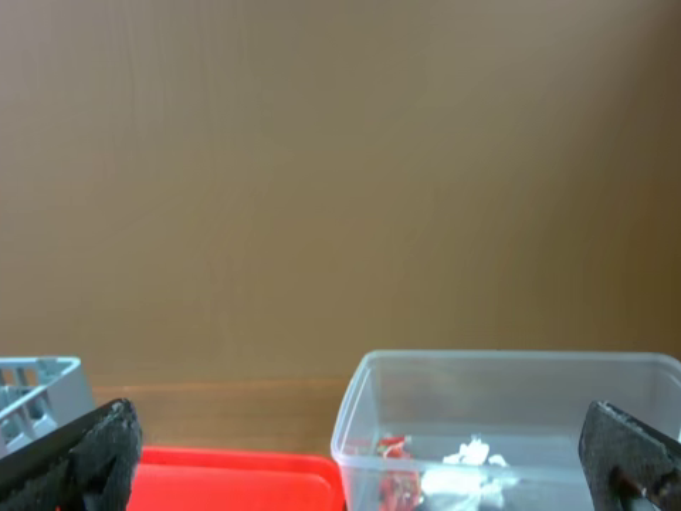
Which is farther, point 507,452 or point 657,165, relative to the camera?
point 657,165

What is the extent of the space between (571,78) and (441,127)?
0.535ft

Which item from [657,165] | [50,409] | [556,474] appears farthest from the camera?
[657,165]

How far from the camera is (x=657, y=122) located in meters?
0.54

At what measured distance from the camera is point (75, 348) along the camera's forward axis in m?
0.71

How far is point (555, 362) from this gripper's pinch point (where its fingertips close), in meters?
0.42

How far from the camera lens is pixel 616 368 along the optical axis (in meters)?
0.44

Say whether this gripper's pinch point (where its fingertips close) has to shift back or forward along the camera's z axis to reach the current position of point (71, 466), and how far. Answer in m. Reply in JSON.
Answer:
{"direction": "back", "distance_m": 0.020}

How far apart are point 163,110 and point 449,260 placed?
0.42m

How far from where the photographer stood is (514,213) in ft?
1.93

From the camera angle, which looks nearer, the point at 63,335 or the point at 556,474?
the point at 556,474

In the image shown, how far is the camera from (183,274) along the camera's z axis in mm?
657

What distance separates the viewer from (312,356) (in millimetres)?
670

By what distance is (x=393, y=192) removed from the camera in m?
0.60

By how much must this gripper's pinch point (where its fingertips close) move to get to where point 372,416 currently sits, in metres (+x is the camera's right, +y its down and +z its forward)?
(0.030, 0.137, 0.394)

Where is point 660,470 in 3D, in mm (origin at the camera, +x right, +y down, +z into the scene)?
(49, 33, 68)

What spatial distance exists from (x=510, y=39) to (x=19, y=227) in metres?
0.70

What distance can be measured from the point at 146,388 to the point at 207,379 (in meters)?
0.09

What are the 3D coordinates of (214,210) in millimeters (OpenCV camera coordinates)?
(-169, -60, 628)

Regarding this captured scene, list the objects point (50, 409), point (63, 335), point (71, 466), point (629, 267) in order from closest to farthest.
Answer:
point (71, 466) → point (50, 409) → point (629, 267) → point (63, 335)

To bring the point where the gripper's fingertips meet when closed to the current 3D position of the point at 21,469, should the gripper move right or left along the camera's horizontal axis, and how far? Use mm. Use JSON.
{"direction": "left", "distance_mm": 49}

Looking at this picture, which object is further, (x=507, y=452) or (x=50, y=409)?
(x=50, y=409)

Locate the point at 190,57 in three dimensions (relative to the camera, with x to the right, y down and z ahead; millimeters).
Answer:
(-186, -247, 579)

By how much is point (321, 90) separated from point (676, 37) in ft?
1.39

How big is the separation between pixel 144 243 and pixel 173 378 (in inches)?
8.23

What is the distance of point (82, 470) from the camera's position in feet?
0.26

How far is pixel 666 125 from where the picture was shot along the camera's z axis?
542mm
